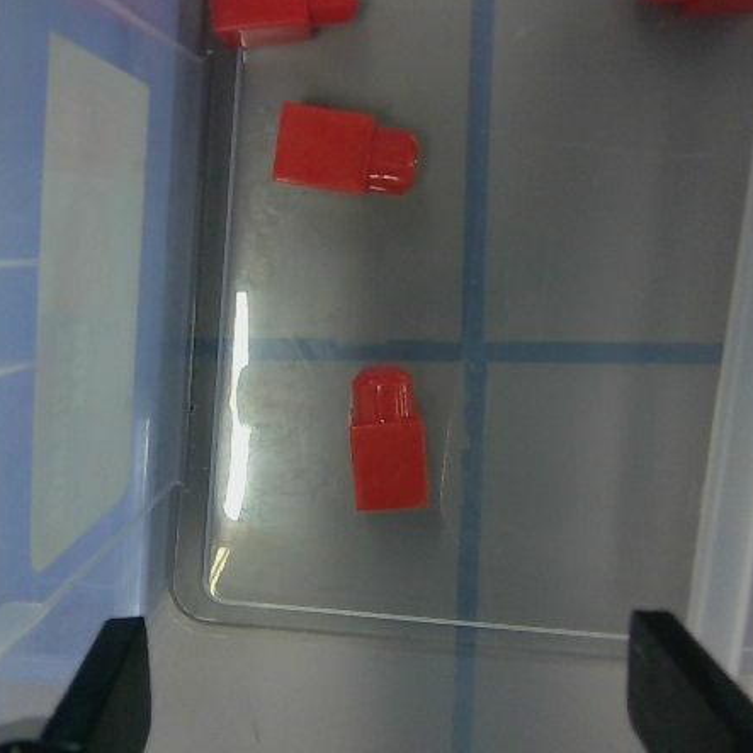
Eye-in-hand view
With 6.9 cm more along my pointing direction, would I still be short of the small red plastic block near x=388, y=425? Write 1 for yes and 0 for no.
1
Operator question: how far should I jog the arm left/right and up/down to center on the small red plastic block near x=388, y=425?
1.4 cm right, 0.6 cm up
